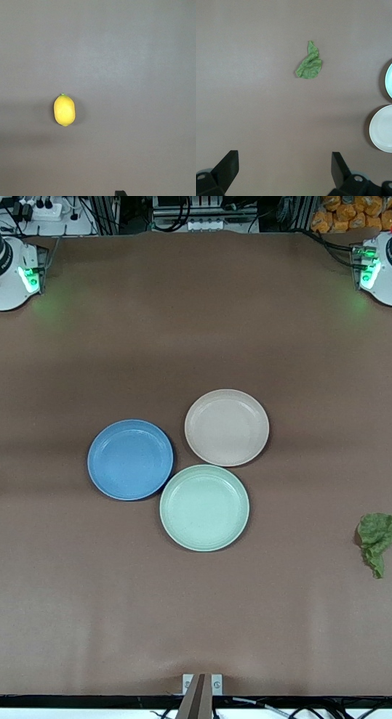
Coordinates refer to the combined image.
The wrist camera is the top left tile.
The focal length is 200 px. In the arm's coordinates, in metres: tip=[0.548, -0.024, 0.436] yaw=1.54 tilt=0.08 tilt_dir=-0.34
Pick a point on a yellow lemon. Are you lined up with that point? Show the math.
Yellow lemon: at (65, 110)
Where the gripper would land: (68, 116)
Offset right in the image ≈ -0.010 m
Offset up in the image ≈ 0.019 m
Image right, in the arm's axes = (cos(yaw), sin(yaw)) = (cos(1.54), sin(1.54)) = (0.031, 1.000)
Image up, in the arm's axes = (-sin(yaw), cos(yaw)) = (-1.000, 0.031)
Move = offset right × image right + offset up × image up = -0.010 × (0.031, 1.000) + 0.019 × (-1.000, 0.031) = (-0.019, -0.009) m
Goal = tip + move = (0.548, -0.024) + (-0.019, -0.009) = (0.529, -0.033) m
Distance to move = √((-0.019)² + (-0.009)²) = 0.021 m
Lined up (within 0.02 m)? 0.021 ≥ 0.02, so no
